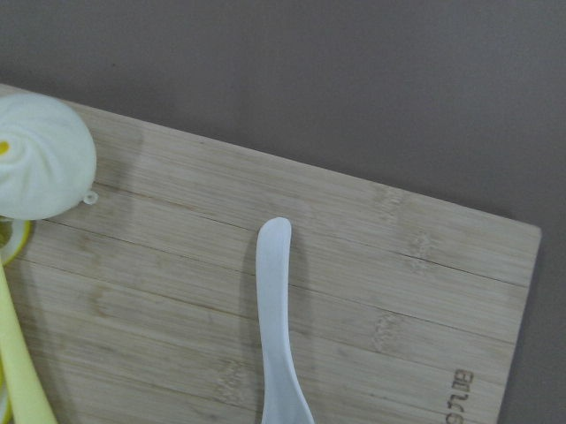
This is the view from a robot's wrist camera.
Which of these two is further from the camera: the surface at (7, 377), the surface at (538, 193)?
the surface at (538, 193)

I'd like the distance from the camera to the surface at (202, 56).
roughly 23.2 centimetres

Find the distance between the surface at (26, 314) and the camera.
roughly 21.0 centimetres

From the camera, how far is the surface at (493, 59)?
roughly 24.0 centimetres

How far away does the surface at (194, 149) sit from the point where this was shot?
roughly 21.8 centimetres

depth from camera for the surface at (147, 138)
roughly 21.7 centimetres

